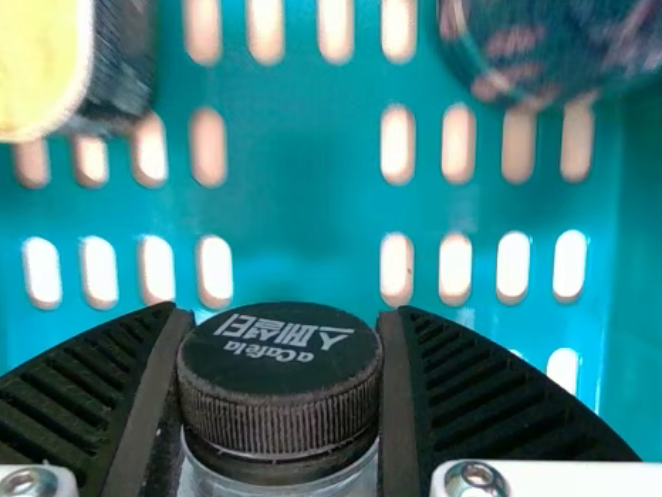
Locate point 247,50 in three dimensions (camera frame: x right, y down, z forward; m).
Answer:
(-0.024, -0.057, 0.162)

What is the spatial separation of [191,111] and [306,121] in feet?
0.111

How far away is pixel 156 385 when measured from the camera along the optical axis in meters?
0.095

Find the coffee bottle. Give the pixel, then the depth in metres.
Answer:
(279, 386), 0.096 metres

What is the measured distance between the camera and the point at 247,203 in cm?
16.8

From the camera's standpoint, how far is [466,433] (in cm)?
8.5

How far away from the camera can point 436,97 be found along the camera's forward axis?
16.5cm

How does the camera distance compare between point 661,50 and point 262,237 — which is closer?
point 661,50

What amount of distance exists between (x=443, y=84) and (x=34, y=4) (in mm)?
107

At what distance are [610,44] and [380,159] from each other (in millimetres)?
79

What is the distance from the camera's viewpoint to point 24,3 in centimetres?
11.2

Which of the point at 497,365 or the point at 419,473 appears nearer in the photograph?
the point at 419,473

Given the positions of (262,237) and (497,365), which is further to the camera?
(262,237)

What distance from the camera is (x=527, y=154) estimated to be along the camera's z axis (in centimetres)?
16.8

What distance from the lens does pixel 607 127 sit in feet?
0.548

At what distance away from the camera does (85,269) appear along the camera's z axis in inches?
6.66

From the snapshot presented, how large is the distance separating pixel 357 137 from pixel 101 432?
112 mm

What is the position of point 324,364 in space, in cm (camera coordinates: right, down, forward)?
(-0.1, 2.2, 10.3)
